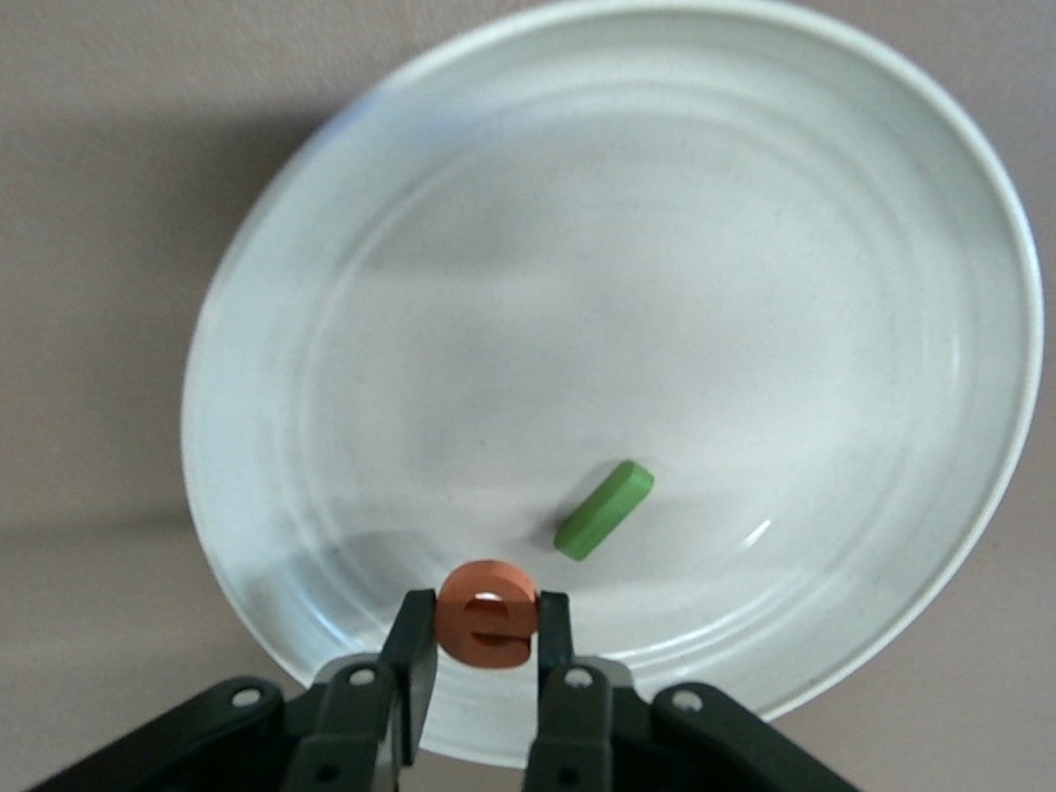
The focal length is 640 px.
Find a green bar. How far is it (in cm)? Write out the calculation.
Location: (604, 510)
Edges: (562, 551), (645, 468)
Span in pixels = sqrt((645 - 562)**2 + (551 - 468)**2) = 117 px
Actual span ~ 3.2 cm
Distance from the camera = focal length * actual span / span in pixels = 640 * 3.2 / 117 = 17.5 cm
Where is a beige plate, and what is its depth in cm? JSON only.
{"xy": [791, 246], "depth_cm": 15.1}
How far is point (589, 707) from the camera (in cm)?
11.0
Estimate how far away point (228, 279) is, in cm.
11.8
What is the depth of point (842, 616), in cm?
18.7
